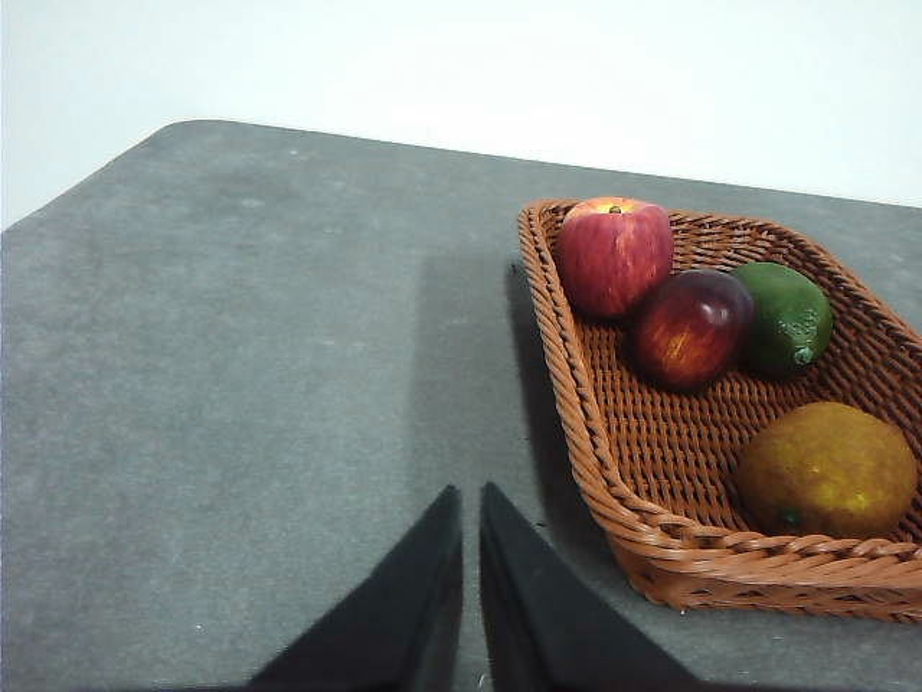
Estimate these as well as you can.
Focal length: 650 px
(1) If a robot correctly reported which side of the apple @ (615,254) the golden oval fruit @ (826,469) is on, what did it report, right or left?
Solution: right
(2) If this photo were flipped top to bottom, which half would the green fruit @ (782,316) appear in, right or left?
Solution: right
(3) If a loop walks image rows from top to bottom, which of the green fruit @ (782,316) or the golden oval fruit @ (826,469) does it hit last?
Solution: the golden oval fruit
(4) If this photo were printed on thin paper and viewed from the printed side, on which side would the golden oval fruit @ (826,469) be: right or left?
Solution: right
